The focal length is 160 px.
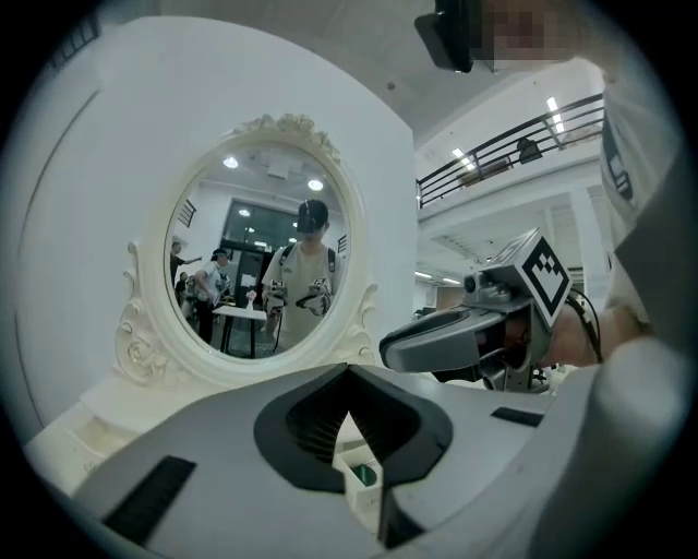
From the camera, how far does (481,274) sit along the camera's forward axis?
5.81 inches

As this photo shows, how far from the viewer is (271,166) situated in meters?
0.381

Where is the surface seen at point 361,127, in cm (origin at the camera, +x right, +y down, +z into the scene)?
(4.6, -56.0, 48.2)

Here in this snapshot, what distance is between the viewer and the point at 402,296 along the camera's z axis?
20.90 inches

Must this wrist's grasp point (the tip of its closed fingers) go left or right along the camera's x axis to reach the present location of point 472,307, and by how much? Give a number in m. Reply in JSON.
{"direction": "right", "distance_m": 0.119}

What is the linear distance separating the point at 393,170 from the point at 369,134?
16.6 centimetres

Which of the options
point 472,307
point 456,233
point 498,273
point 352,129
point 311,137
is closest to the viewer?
point 498,273

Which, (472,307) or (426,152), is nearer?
(472,307)

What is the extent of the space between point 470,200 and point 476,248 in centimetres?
199.0

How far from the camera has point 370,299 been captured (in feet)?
1.424

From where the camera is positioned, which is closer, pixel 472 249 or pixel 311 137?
pixel 311 137

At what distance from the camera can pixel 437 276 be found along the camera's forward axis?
5.092 m

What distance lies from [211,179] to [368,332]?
0.580 metres

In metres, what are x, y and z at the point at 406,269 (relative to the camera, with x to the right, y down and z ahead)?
(0.197, -0.032, 0.549)

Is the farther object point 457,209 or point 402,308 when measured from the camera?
point 457,209

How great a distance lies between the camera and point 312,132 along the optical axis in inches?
14.24

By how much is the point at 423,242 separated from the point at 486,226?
1267 mm

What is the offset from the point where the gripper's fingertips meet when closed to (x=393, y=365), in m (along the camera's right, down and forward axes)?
(0.029, 0.020, 0.017)

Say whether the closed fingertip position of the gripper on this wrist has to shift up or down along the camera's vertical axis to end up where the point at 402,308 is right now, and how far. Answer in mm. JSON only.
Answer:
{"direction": "down", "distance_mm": 47}

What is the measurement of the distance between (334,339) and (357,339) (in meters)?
0.066

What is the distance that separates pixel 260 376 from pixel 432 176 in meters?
3.919

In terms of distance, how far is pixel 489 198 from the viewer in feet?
5.674

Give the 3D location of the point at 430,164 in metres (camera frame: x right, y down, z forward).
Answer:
(2.402, -3.378, 4.012)

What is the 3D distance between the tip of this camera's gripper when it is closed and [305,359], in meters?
0.286

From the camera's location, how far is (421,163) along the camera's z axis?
3.975 m

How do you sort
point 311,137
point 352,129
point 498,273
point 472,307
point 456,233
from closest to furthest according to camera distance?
point 498,273
point 472,307
point 311,137
point 352,129
point 456,233

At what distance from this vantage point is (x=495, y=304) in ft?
0.381
